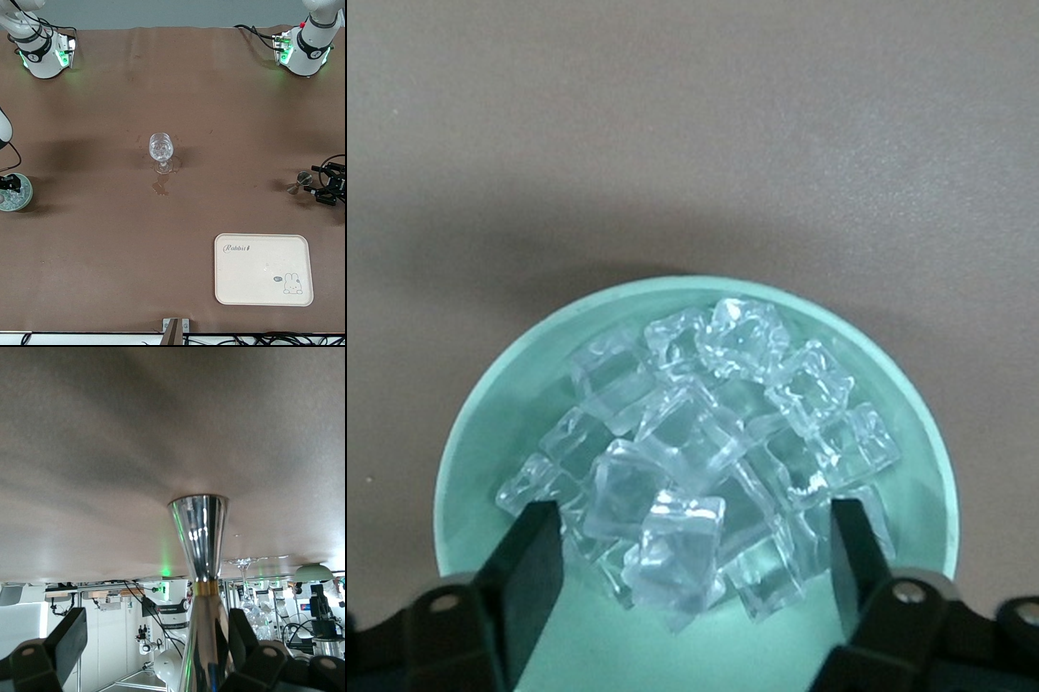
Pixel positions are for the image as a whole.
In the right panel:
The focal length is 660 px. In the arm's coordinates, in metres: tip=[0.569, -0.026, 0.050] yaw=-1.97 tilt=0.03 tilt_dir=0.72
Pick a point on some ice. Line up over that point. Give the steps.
Ice: pixel (673, 549)
Spot straight below the gripper: (702, 483)
Gap right in the picture ≈ -0.008 m
Gap up in the picture ≈ -0.020 m
Picture right, in the arm's axes = (cos(yaw), sin(yaw)) = (cos(-1.97), sin(-1.97)) = (-0.389, -0.921)
Picture up, in the arm's axes = (-sin(yaw), cos(yaw)) = (0.921, -0.389)
Move = gap right × picture right + gap up × picture up = -0.008 × (-0.389, -0.921) + (-0.020) × (0.921, -0.389) = (-0.015, 0.015) m
New position = tip + move = (0.569, -0.026) + (-0.015, 0.015) = (0.554, -0.011) m
Length of the move = √((-0.015)² + 0.015²) = 0.021 m
Lined up before the move (within 0.02 m)? 0.021 ≥ 0.02, so no
